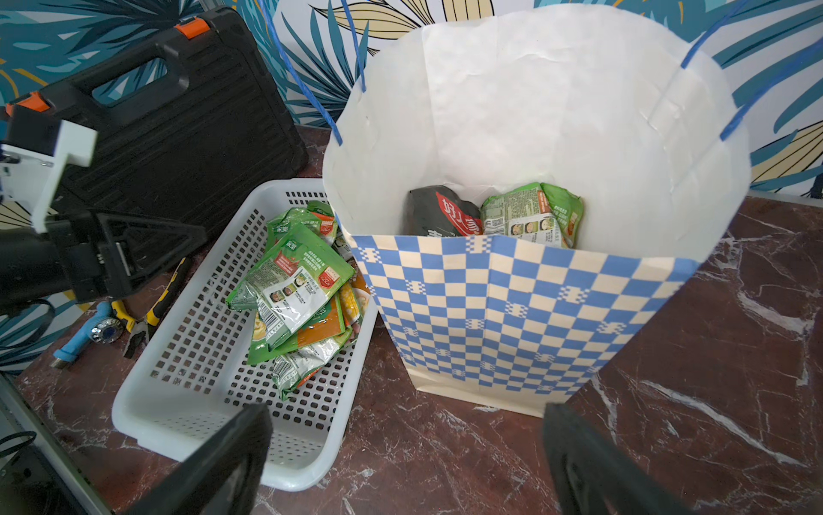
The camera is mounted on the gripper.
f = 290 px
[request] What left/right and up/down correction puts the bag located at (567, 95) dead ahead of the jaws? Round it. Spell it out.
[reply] seventeen centimetres right, then nine centimetres up
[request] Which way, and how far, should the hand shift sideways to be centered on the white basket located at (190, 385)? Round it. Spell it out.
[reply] twenty-nine centimetres left
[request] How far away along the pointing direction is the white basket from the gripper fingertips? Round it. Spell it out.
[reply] twenty-one centimetres
